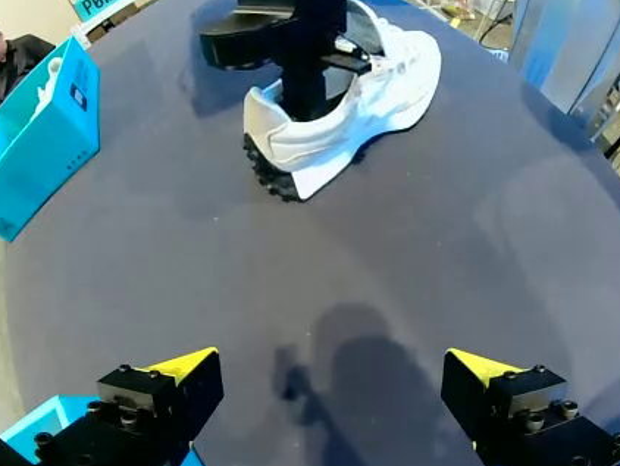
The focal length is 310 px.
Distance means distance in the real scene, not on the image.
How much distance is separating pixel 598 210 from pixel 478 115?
0.206m

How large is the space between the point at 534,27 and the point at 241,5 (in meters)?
0.714

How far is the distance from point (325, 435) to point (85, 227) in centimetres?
41.7

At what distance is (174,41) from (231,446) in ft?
2.379

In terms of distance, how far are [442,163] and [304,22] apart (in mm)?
218

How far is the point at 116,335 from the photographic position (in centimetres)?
30.1

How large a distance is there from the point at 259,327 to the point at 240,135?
0.238 m

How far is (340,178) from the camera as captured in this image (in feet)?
1.090

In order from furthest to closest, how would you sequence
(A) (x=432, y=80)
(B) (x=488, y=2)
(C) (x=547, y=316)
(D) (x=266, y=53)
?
1. (B) (x=488, y=2)
2. (A) (x=432, y=80)
3. (C) (x=547, y=316)
4. (D) (x=266, y=53)

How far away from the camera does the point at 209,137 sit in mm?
390

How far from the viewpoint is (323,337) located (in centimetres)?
27.1

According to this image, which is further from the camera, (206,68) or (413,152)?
(206,68)

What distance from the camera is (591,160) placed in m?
0.289

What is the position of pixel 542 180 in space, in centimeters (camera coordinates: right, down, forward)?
(27.7, -6.5, 29.2)

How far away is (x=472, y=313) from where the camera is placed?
0.255 meters

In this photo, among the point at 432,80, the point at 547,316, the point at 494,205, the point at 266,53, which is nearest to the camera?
the point at 266,53

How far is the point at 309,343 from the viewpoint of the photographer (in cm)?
27.0

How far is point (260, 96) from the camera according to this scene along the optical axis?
0.246 metres

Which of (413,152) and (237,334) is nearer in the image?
(237,334)

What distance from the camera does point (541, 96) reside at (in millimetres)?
342

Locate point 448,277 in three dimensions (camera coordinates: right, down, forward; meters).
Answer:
(0.131, 0.042, 0.272)

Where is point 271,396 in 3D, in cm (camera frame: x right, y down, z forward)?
(-3.8, 14.9, 25.6)

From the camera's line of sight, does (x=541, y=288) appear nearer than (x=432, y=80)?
Yes
